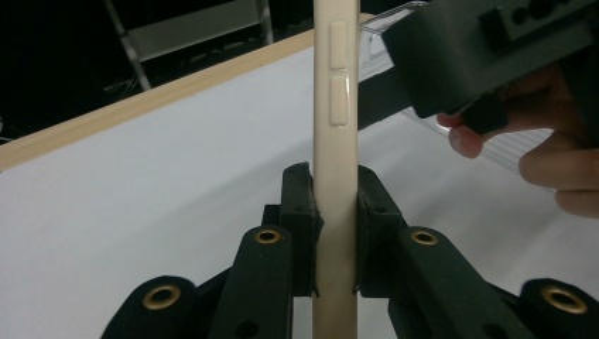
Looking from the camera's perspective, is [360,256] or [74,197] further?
[74,197]

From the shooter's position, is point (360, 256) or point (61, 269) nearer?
point (360, 256)

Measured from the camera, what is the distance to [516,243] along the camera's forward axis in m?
0.207

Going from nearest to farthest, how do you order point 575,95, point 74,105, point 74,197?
point 575,95 < point 74,197 < point 74,105

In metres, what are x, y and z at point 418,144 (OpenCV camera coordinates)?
(0.110, -0.023, 0.282)

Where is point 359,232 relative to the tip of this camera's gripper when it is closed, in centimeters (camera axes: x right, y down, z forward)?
(0.6, 0.9, -3.2)

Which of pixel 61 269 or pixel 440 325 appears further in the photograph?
pixel 61 269

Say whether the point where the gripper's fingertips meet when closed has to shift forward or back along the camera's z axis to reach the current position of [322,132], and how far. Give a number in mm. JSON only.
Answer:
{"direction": "back", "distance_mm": 28}

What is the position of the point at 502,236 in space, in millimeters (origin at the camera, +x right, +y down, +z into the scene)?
(141, 47, 211)

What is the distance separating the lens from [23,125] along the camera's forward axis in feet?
3.478

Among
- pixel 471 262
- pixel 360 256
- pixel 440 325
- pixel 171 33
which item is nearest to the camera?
pixel 440 325

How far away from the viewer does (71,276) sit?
8.43 inches

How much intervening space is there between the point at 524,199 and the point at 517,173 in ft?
0.094

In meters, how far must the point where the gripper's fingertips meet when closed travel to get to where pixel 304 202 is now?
0.032

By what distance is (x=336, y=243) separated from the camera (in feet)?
0.278

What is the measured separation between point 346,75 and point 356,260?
51 millimetres

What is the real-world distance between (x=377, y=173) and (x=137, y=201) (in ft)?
0.676

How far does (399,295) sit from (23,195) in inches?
13.33

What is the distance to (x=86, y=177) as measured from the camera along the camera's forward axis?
285mm

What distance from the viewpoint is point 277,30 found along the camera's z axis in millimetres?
1862

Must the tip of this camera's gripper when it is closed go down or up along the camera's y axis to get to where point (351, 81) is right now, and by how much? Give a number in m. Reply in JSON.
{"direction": "up", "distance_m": 0.032}

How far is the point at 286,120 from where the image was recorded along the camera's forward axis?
1.064ft

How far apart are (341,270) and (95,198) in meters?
0.262

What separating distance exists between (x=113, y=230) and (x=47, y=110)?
115.5 cm

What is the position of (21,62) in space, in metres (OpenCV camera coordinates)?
(-0.905, -0.348, 0.993)

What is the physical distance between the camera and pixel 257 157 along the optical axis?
28.8 centimetres

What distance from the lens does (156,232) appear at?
23.6 cm
